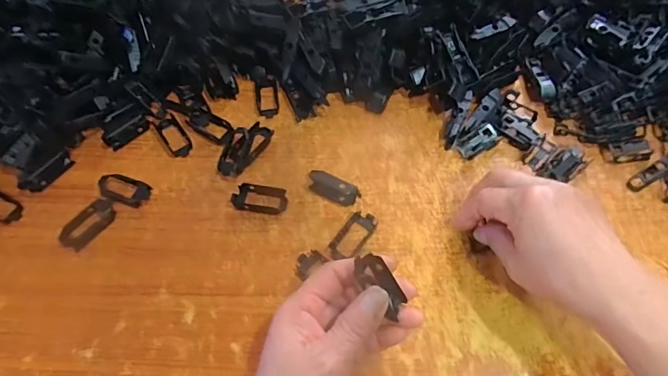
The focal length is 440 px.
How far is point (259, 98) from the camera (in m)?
0.463
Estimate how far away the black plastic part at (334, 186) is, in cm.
39.8
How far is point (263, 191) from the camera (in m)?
0.401
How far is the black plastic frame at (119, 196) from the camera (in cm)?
40.5
